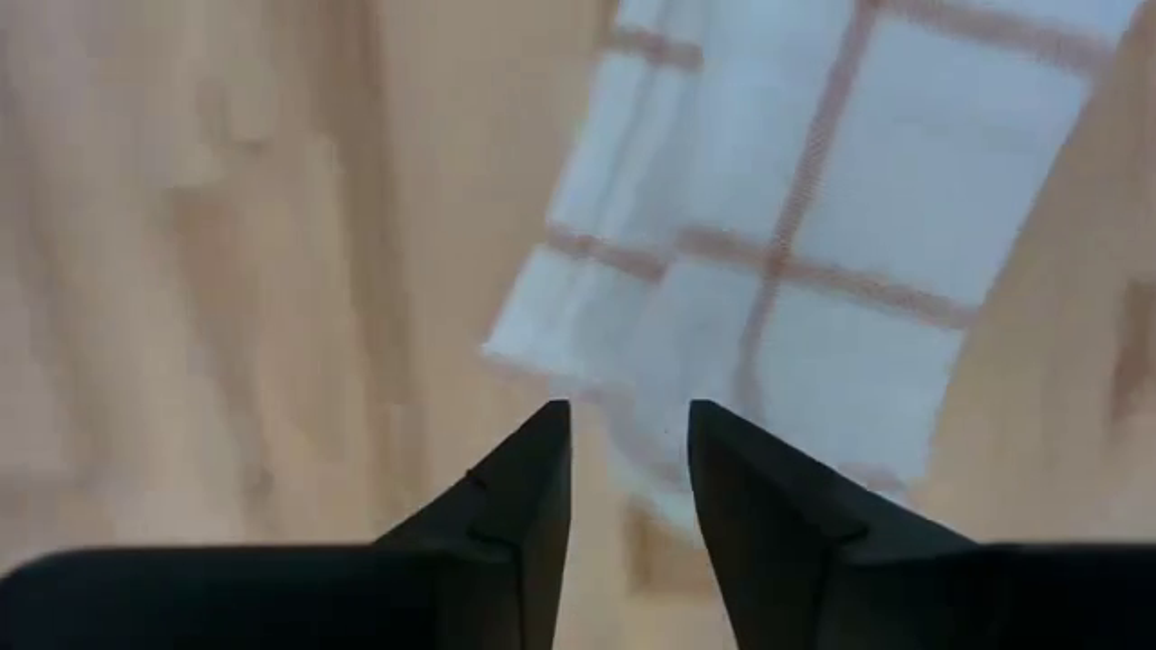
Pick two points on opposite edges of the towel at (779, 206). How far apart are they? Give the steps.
Physical size ≈ 12.6 cm
Edge pixels: (586, 117), (981, 300)
Size in the image = √((981 - 586)² + (300 - 117)²) = 435 px
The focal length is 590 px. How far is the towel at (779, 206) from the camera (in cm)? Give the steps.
Depth = focal length · physical size / size in the image = 590 · 12.6 / 435 = 17.1 cm
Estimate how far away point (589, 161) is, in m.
0.18
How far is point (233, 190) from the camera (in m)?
0.21
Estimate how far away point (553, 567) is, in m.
0.08
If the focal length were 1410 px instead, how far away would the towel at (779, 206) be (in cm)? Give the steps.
Depth = focal length · physical size / size in the image = 1410 · 12.6 / 435 = 40.8 cm
